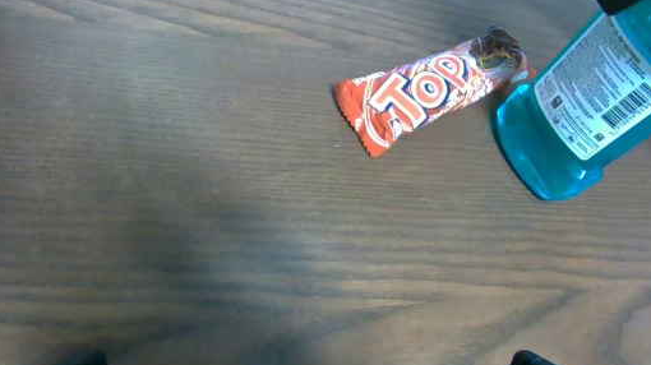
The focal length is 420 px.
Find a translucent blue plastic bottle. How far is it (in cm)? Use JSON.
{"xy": [626, 78], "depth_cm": 20.7}
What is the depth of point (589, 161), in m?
0.239
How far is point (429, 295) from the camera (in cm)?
21.8
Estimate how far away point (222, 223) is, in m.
0.206
